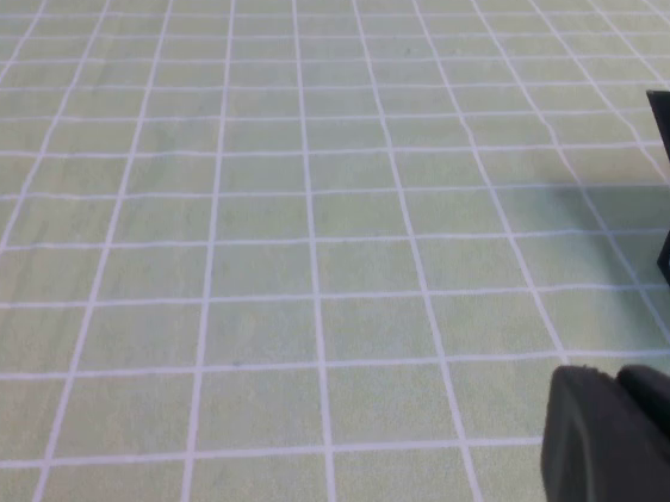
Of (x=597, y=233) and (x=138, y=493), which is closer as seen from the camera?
(x=138, y=493)

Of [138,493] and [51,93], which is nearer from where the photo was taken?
[138,493]

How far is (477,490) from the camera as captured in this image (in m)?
0.245

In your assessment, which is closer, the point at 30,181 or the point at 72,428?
the point at 72,428

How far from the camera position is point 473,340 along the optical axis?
0.300 m

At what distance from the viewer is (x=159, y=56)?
509 mm

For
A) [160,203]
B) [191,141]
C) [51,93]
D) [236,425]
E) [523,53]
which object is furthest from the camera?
[523,53]

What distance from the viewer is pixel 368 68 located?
50.1 cm

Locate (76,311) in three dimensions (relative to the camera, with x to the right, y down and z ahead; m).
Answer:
(-0.111, 0.026, 0.309)

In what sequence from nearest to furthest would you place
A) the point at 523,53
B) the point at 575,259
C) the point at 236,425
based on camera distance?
the point at 236,425
the point at 575,259
the point at 523,53

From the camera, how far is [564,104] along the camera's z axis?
46.3cm

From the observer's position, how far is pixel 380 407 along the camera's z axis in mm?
272

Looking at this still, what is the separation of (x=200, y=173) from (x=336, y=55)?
173 millimetres

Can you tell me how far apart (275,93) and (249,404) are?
0.838ft

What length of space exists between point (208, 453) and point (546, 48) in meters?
0.404

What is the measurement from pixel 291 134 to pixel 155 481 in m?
0.239

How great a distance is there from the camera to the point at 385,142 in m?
0.424

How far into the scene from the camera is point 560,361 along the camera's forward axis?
0.956 ft

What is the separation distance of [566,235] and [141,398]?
21.6 centimetres

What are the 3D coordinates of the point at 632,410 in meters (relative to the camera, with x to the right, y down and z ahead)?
(0.035, 0.019, 0.086)

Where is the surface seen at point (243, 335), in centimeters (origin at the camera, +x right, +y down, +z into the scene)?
(-3.8, 3.5, 30.0)

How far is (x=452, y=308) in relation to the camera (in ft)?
1.033

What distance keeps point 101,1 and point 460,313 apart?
0.427 meters
